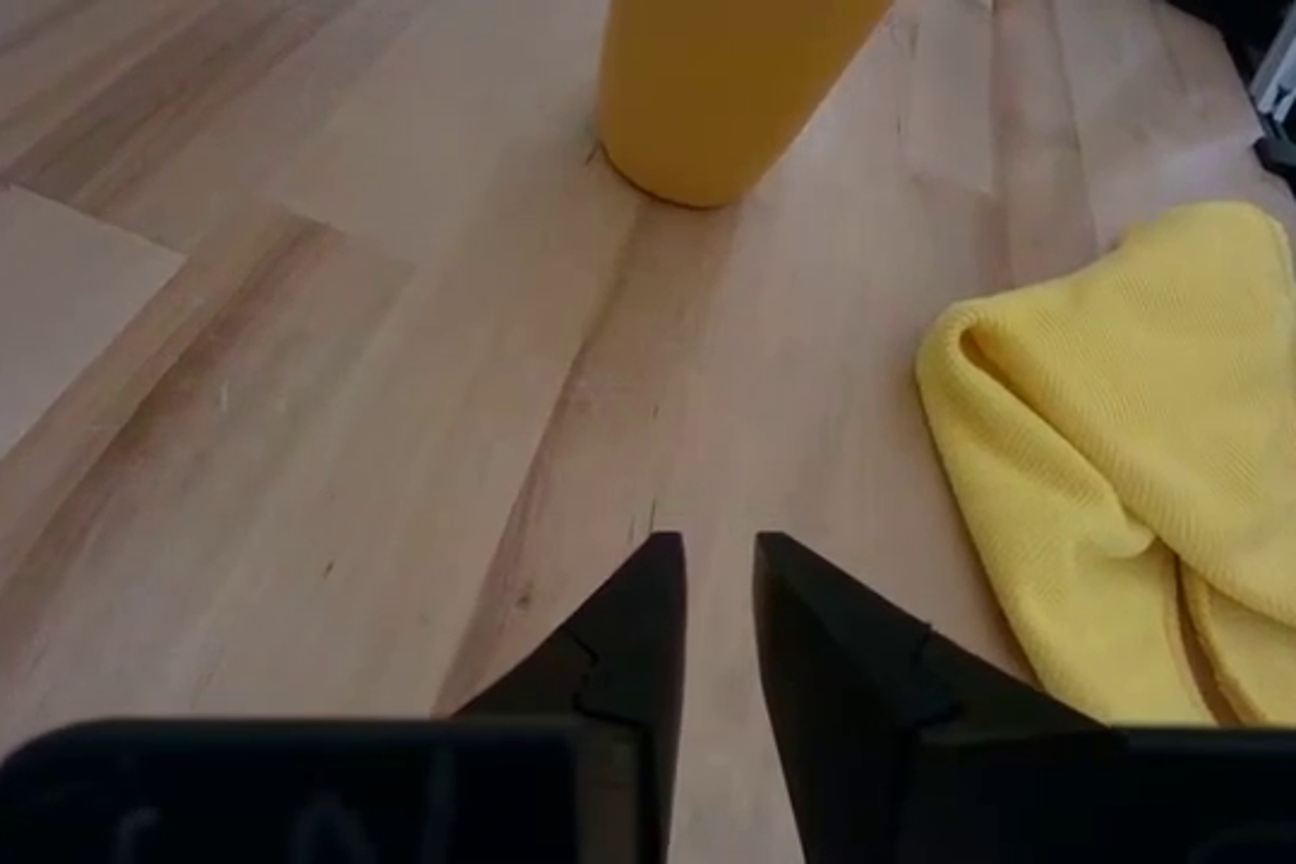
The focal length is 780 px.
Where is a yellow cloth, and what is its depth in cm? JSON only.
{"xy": [1143, 452], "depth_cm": 22.0}
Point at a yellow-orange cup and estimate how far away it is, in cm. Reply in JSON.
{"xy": [723, 68], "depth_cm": 20.9}
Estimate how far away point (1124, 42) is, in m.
0.470
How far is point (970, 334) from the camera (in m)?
0.236
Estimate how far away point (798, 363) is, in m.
0.231
